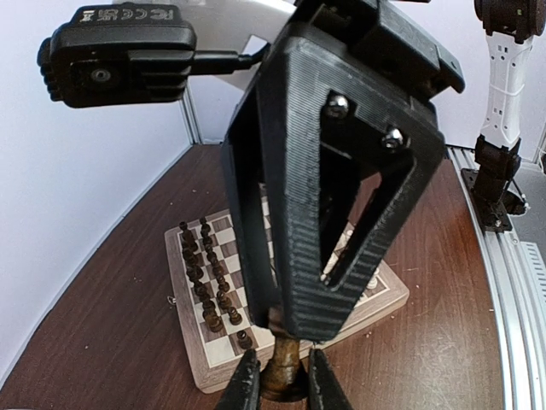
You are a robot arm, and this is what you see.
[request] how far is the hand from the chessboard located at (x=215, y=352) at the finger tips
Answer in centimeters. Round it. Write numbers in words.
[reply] twenty-five centimetres
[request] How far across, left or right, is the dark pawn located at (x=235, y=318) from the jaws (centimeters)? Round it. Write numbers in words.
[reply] left by six centimetres
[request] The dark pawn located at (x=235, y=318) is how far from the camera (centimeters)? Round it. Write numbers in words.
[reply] thirty-three centimetres
